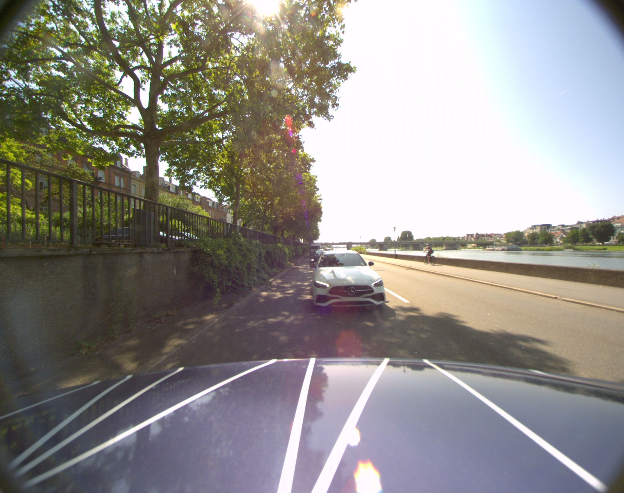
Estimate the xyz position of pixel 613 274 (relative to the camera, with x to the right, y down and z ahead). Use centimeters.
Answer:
(1002, 85, 731)

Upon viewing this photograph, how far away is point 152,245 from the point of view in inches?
188

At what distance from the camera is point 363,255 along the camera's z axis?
40756 millimetres

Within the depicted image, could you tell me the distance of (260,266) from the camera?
439 inches

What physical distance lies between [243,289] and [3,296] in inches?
227

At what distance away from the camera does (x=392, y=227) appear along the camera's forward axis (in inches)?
1076

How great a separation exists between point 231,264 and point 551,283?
12513 millimetres

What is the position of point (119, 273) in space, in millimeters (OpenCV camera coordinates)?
(-3318, 421, 3757)

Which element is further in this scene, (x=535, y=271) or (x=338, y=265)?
(x=535, y=271)

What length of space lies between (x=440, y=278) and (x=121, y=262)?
12968mm

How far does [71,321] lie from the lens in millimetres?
2972

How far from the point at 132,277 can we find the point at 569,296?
11.6 metres

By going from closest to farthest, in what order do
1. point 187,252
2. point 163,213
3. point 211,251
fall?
point 163,213 → point 187,252 → point 211,251

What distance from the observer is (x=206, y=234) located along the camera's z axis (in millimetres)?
7099

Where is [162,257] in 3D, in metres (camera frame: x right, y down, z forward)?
(-3.25, 0.18, 4.72)

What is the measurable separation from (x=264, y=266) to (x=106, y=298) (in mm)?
9088

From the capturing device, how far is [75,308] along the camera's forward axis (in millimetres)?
3048

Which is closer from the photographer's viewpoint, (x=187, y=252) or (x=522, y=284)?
(x=187, y=252)

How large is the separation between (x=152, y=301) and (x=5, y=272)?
226 centimetres

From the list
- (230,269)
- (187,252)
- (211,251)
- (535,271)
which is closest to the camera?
(187,252)

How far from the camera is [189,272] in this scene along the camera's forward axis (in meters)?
5.81

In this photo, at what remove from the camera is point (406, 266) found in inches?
710

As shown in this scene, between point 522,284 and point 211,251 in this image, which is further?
point 522,284
